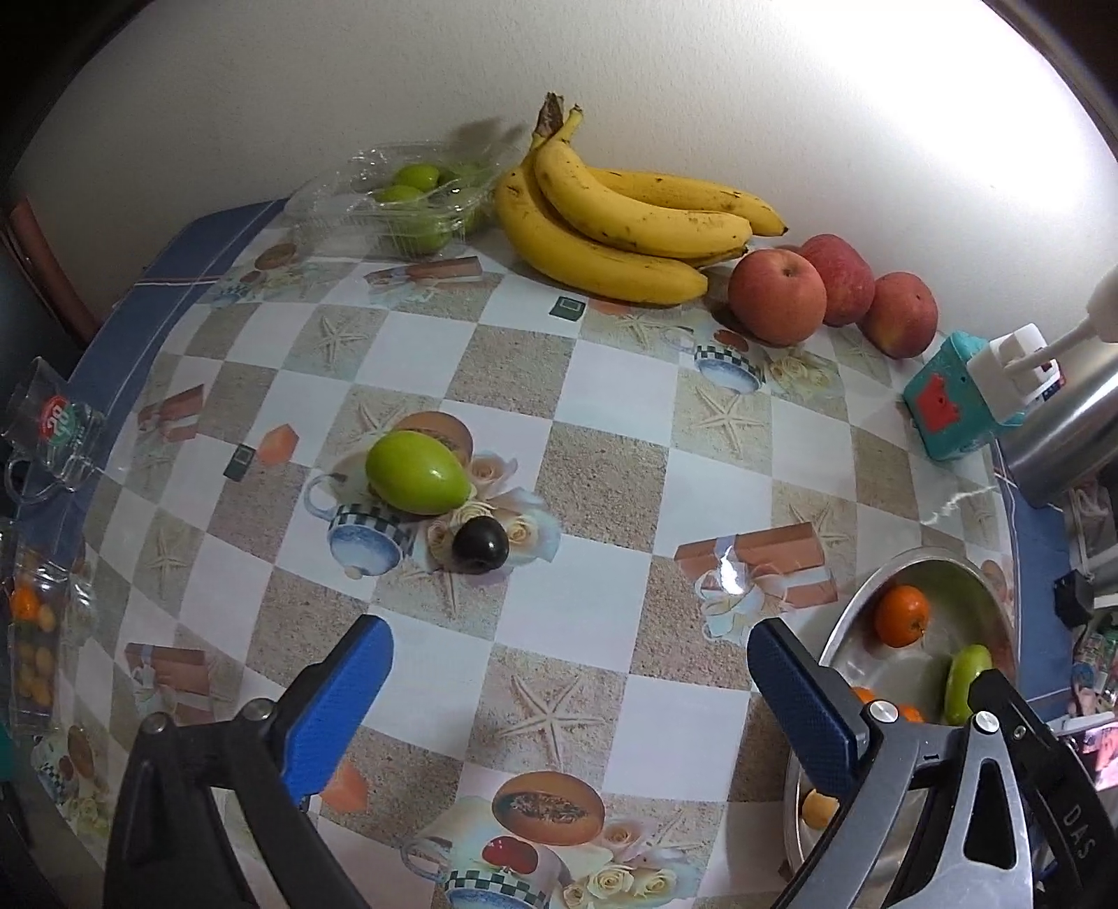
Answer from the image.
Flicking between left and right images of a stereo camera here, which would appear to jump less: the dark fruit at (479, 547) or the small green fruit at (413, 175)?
The small green fruit
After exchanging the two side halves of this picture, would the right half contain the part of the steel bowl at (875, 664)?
No
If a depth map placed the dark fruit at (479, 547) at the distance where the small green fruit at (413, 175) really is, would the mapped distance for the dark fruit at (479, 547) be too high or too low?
Too high
